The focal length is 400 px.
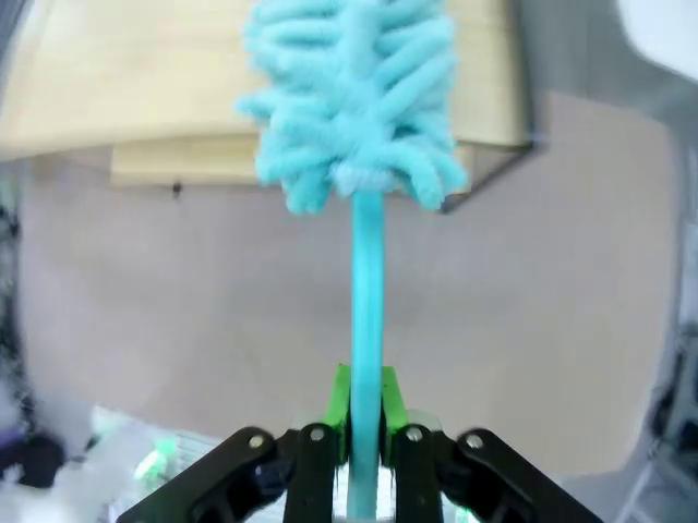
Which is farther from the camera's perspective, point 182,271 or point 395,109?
point 182,271

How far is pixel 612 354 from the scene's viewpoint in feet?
1.52

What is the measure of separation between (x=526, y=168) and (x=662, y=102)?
27.1 centimetres

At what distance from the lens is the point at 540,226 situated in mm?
483

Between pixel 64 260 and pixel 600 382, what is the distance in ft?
3.25

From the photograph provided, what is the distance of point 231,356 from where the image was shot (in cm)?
60.6

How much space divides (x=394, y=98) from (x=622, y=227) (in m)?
0.50

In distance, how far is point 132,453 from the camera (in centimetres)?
68.7

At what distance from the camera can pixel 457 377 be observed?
1.716ft

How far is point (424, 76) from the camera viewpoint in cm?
11.7

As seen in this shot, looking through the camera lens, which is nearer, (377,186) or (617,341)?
(377,186)

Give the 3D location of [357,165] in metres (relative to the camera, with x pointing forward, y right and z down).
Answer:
(0.121, 0.005, -0.034)

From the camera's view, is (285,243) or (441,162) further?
(285,243)

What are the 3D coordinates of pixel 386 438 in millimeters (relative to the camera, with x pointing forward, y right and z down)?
(114, 14, 50)

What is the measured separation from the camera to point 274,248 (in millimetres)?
575

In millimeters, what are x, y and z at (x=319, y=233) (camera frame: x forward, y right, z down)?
(557, -30, -57)

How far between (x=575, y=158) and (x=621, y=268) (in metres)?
0.17

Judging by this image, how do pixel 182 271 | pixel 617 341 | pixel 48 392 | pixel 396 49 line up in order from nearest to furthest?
pixel 396 49
pixel 617 341
pixel 182 271
pixel 48 392

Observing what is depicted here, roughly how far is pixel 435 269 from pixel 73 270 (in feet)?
2.27

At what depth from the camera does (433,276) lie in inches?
20.60

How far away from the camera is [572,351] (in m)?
0.48

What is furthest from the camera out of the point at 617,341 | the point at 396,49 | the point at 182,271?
the point at 182,271

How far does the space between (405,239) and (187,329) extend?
38.2 cm
